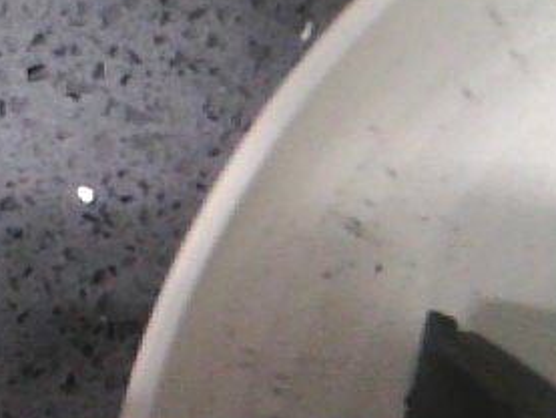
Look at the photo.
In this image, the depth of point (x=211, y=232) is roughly 11 cm.
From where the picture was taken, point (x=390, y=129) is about 12 cm away.
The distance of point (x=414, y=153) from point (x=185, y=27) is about 3 cm.
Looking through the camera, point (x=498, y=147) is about 13 cm away.
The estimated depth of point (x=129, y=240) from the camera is 13 cm.
